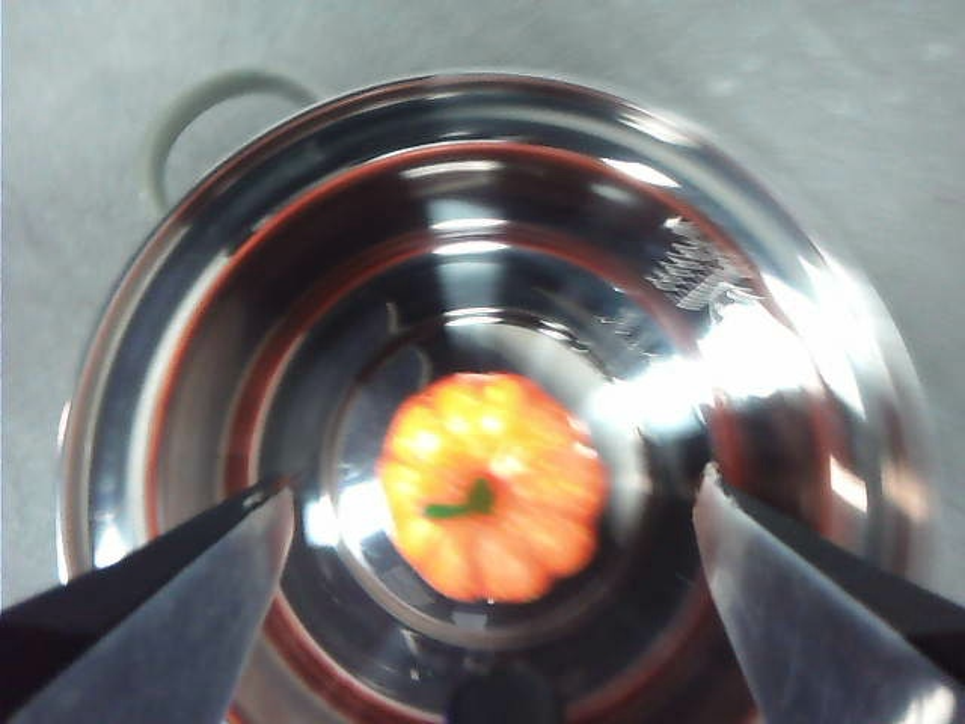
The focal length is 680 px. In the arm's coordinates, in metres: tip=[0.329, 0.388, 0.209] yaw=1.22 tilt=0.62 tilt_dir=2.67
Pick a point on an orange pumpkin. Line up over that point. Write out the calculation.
Orange pumpkin: at (492, 483)
Spot straight below the gripper: (470, 504)
Error right in the picture ≈ 0.007 m
Error up in the picture ≈ 0.007 m
Picture right, in the arm's axes = (cos(yaw), sin(yaw)) = (cos(1.22), sin(1.22)) = (0.344, 0.939)
Picture up, in the arm's axes = (-sin(yaw), cos(yaw)) = (-0.939, 0.344)
Move = error right · picture right + error up · picture up = 0.007 · (0.344, 0.939) + 0.007 · (-0.939, 0.344) = (-0.004, 0.009) m
Target = tip + move = (0.329, 0.388) + (-0.004, 0.009) = (0.325, 0.397) m
Distance to move = √((-0.004)² + 0.009²) = 0.010 m
Lined up before moving (within 0.02 m)? 0.010 < 0.02, so yes
